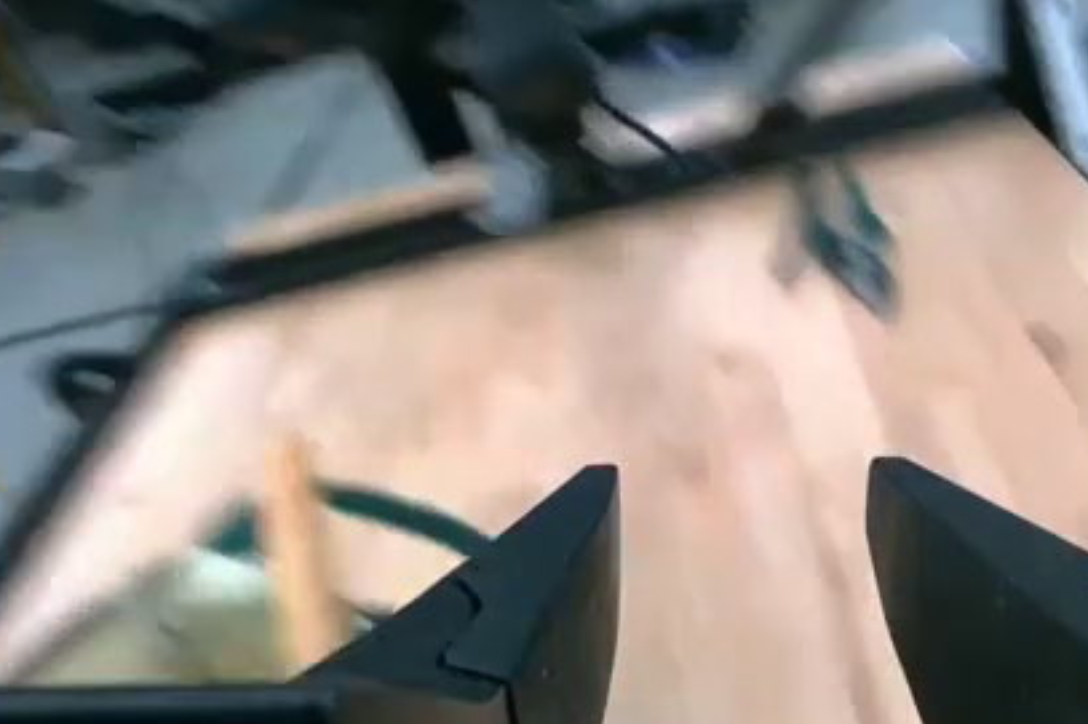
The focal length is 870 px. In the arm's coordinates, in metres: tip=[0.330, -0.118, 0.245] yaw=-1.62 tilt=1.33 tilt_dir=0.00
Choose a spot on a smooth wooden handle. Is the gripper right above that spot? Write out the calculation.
Smooth wooden handle: pixel (314, 615)
Where the gripper would land: below the image
Gap right in the image ≈ -0.135 m
Gap up in the image ≈ 0.083 m
Image right, in the arm's axes = (cos(yaw), sin(yaw)) = (cos(-1.62), sin(-1.62)) = (-0.049, -0.999)
Image up, in the arm's axes = (-sin(yaw), cos(yaw)) = (0.999, -0.049)
Move = gap right · image right + gap up · image up = -0.135 · (-0.049, -0.999) + 0.083 · (0.999, -0.049) = (0.090, 0.131) m
Goal = tip + move = (0.330, -0.118) + (0.090, 0.131) = (0.420, 0.013) m
Distance to move = √(0.090² + 0.131²) = 0.159 m
Lined up (within 0.02 m)? 0.159 ≥ 0.02, so no
